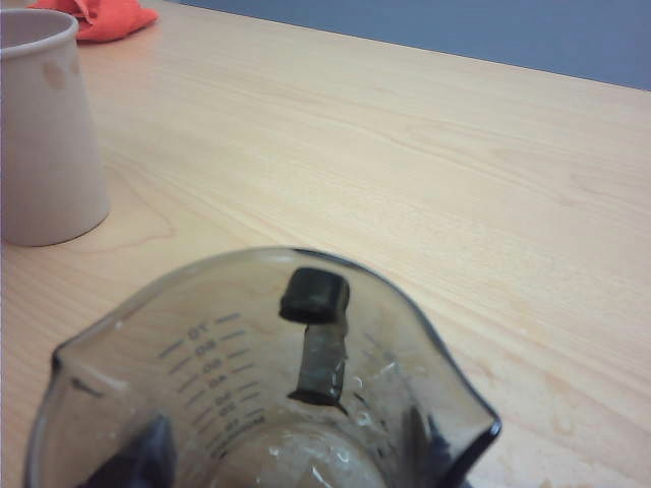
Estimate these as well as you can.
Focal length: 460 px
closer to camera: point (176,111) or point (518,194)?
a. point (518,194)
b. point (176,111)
a
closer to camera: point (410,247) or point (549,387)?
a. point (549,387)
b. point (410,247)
a
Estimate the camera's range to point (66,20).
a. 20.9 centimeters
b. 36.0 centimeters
a
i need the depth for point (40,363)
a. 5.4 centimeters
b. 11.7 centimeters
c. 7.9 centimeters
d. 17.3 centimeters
d
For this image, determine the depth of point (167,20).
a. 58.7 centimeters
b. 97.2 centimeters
a
